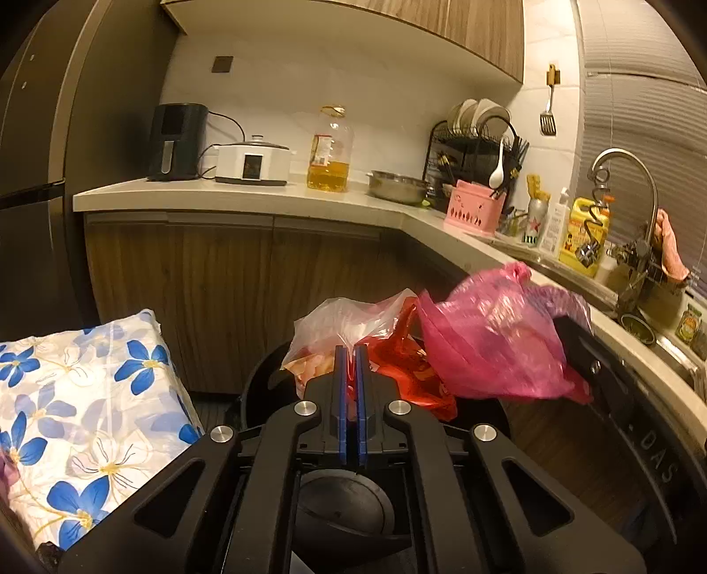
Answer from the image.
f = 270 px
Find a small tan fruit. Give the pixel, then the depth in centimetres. small tan fruit not visible
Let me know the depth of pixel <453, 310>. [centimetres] 10.9 centimetres
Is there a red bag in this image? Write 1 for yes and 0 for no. 1
